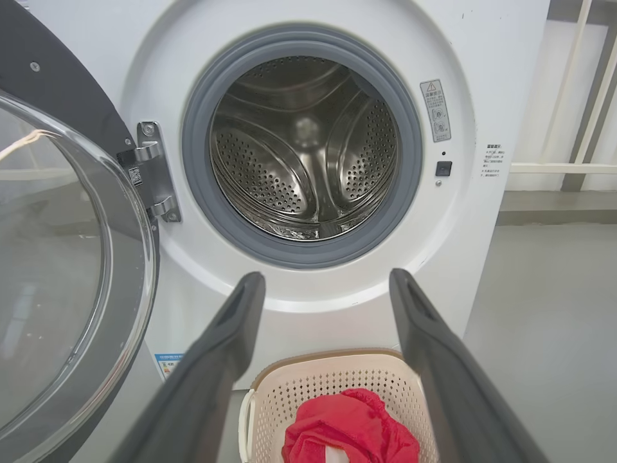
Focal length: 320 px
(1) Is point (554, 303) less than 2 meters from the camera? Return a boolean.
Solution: true
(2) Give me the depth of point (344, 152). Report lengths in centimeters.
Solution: 80.3
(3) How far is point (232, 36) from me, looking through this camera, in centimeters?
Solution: 39.7
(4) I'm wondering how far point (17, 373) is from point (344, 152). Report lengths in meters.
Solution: 0.706
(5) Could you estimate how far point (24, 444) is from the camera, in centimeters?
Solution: 23.9
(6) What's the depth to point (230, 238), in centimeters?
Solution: 51.4
